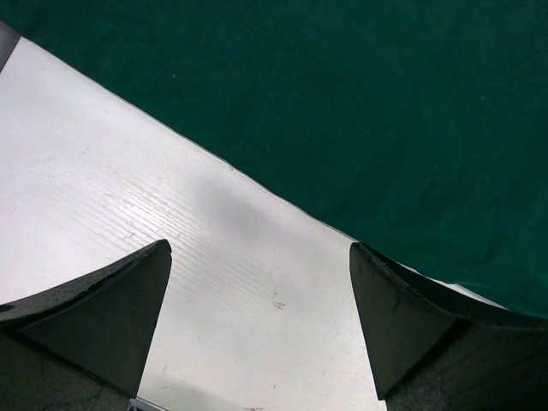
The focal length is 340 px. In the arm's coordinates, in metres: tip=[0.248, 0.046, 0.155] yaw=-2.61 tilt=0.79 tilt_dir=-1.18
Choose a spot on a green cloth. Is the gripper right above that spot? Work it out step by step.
Green cloth: pixel (392, 116)
Where the gripper would land: (245, 212)
Gap right in the picture ≈ 0.122 m
Gap up in the picture ≈ 0.080 m
Picture right, in the arm's axes = (cos(yaw), sin(yaw)) = (cos(-2.61), sin(-2.61)) = (-0.862, -0.507)
Picture up, in the arm's axes = (-sin(yaw), cos(yaw)) = (0.507, -0.862)
Move = gap right × picture right + gap up × picture up = 0.122 × (-0.862, -0.507) + 0.080 × (0.507, -0.862) = (-0.065, -0.131) m
New position = tip + move = (0.248, 0.046) + (-0.065, -0.131) = (0.183, -0.085) m
Length of the move = √((-0.065)² + (-0.131)²) = 0.146 m
Lined up (within 0.02 m)? 0.146 ≥ 0.02, so no
